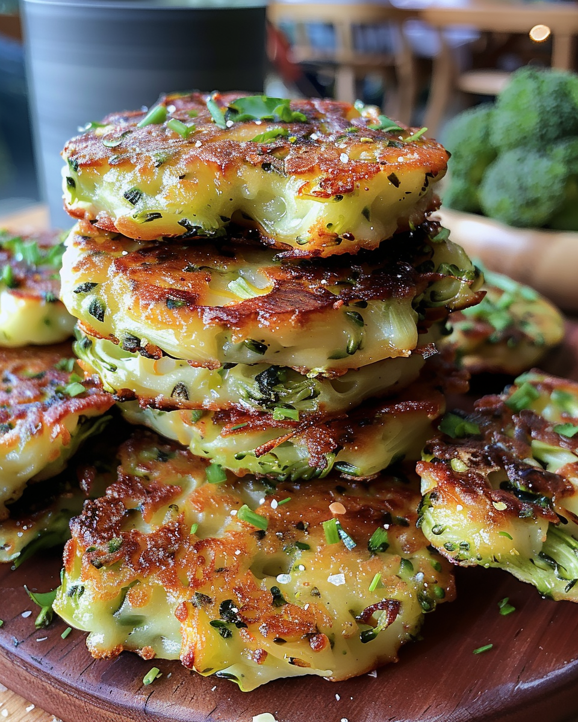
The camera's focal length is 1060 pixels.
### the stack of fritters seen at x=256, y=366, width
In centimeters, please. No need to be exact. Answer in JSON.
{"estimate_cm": 7}

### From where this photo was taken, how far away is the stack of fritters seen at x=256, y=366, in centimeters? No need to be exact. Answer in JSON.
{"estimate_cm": 21}

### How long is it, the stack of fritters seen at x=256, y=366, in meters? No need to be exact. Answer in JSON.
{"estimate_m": 0.12}

